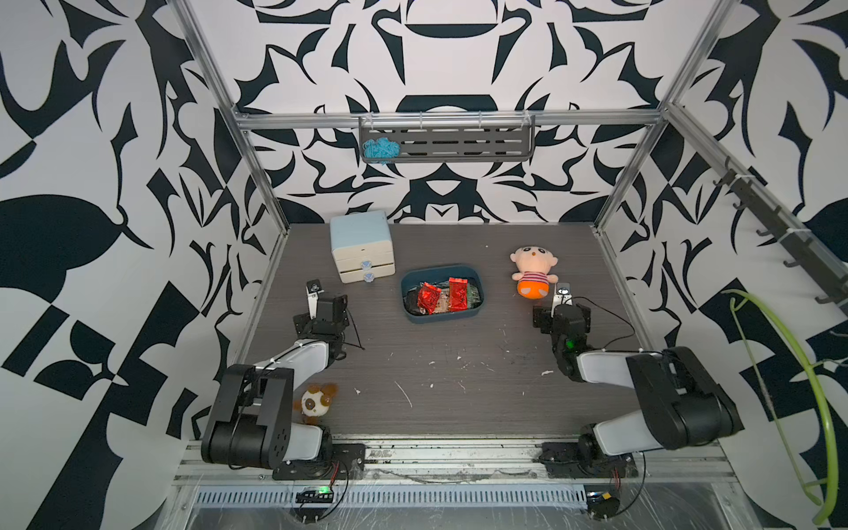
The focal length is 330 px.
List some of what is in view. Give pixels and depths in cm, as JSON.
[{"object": "red long tea sachet", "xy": [458, 288], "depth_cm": 99.3}, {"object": "red foil tea bag", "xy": [429, 296], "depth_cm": 94.6}, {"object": "blue crumpled item on shelf", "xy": [383, 149], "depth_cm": 92.0}, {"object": "teal plastic storage box", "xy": [411, 278], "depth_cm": 101.2}, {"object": "small brown white plush dog", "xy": [315, 403], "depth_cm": 80.2}, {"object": "small blue cream drawer cabinet", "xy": [361, 245], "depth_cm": 96.7}]
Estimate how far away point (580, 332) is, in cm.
72.1
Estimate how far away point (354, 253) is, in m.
0.96
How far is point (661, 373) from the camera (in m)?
0.48
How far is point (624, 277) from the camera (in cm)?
114.7
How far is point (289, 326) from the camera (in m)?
0.82
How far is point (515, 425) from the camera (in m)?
0.81
